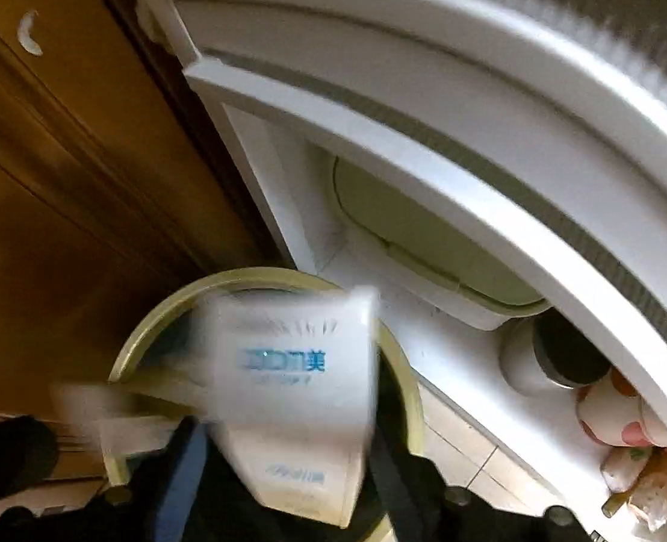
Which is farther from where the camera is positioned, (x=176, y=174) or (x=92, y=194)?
(x=176, y=174)

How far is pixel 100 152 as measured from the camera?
0.177 meters

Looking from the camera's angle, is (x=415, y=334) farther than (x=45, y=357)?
Yes

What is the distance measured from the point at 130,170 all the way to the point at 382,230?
0.547 ft

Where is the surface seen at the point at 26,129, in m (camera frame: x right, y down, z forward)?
(-0.149, -0.080, 0.128)

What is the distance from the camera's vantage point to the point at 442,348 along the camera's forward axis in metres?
0.360

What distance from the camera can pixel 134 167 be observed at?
20.4cm

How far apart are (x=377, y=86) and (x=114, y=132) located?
0.535 feet

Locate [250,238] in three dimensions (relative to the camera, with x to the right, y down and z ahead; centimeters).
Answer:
(-8.1, -3.3, 36.1)

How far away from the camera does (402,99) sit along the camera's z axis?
9.2 cm

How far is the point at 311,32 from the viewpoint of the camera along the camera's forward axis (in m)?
0.089

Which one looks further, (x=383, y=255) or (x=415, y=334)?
(x=415, y=334)

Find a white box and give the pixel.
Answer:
(291, 388)

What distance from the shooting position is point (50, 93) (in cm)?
12.9

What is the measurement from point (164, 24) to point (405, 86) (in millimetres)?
107

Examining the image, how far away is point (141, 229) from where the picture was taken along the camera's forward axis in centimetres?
24.0

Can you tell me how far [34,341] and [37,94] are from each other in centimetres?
17.7

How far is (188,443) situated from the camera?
92 mm

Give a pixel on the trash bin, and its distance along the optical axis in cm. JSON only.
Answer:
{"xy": [398, 388], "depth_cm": 22.9}
